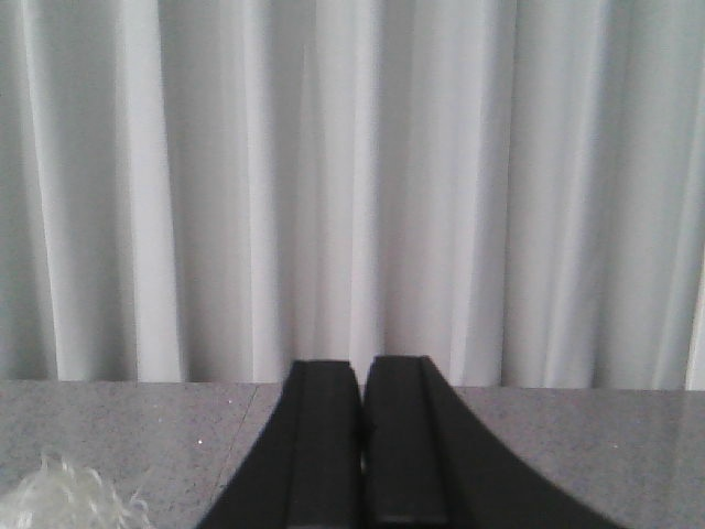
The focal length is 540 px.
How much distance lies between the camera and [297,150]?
0.700 meters

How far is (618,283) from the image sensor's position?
2.385 feet

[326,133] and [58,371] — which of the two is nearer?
[326,133]

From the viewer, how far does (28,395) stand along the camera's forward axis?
0.699 metres

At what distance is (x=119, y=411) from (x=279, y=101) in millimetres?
422

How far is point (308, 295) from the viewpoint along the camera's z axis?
758mm

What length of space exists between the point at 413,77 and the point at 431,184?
5.29 inches

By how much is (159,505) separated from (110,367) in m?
0.316

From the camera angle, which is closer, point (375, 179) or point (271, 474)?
point (271, 474)

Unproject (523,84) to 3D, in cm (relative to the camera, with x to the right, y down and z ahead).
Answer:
(21.4, -20.5, 67.0)

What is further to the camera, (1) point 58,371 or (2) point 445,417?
(1) point 58,371

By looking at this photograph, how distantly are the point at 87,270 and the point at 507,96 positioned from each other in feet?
1.909

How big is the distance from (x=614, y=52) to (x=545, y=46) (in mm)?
78

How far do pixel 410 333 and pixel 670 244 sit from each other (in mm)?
355

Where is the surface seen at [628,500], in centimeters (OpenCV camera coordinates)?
(25.8, 23.0, 50.5)

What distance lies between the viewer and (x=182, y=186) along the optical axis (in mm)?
701

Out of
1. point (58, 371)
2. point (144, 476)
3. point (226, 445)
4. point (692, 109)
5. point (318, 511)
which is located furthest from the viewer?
point (58, 371)

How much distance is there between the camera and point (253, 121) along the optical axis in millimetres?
672

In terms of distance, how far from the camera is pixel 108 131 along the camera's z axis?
69.4 centimetres

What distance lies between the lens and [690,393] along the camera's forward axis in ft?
2.328

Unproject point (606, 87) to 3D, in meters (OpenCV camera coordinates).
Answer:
(0.307, -0.196, 0.653)

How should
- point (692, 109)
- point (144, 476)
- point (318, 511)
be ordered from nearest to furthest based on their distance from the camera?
point (318, 511)
point (144, 476)
point (692, 109)

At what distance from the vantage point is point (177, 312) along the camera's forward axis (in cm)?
72.2
